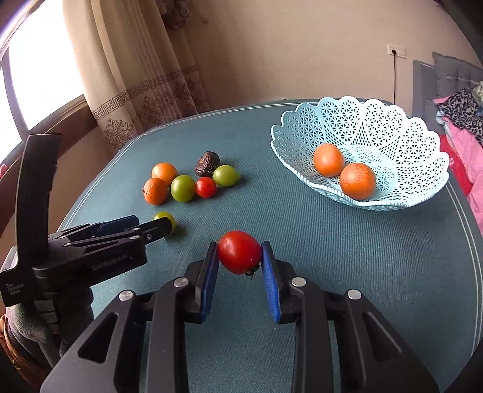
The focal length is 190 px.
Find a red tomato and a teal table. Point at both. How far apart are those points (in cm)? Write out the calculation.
Red tomato: at (239, 252), depth ≈ 10.6 cm
Teal table: at (347, 272), depth ≈ 12.5 cm
Difference in the image plane ≈ 9.3 cm
Depth difference = 12.5 − 10.6 = 1.9 cm
Total distance = √(difference in the image plane² + depth difference²) = √(9.3² + 1.9²) = 9.5 cm
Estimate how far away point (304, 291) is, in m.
0.069
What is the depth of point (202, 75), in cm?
117.9
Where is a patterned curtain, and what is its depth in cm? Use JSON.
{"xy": [145, 100], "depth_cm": 65.3}
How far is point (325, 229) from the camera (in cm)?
16.1
